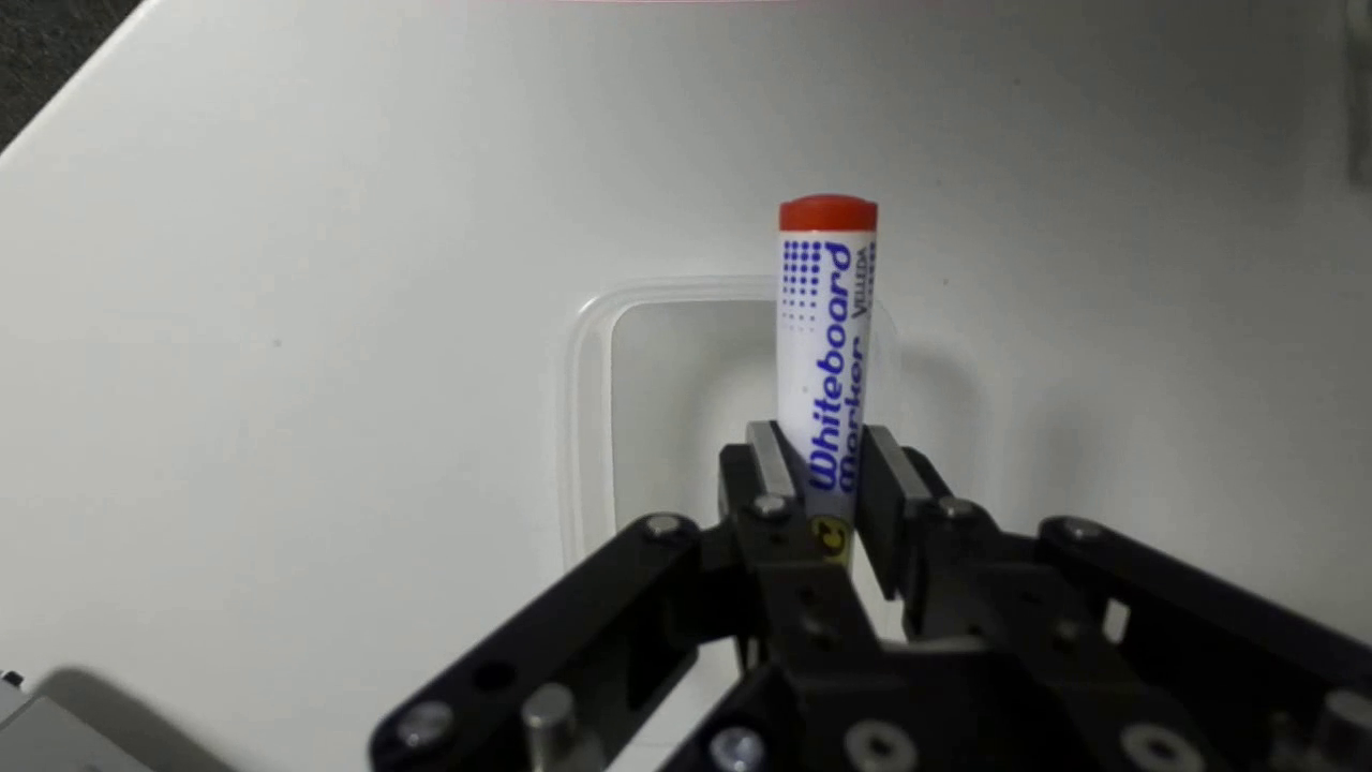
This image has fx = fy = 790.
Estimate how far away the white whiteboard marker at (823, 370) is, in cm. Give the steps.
Physical span: about 6.6 cm
Endpoints: (819, 516), (829, 194)
Span in pixels = sqrt((829 - 819)^2 + (516 - 194)^2) = 322 px
Distance = focal length * physical span / span in pixels = 790 * 6.6 / 322 = 16.2 cm
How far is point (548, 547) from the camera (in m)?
0.320
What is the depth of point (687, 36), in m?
0.272
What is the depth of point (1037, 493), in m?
0.327
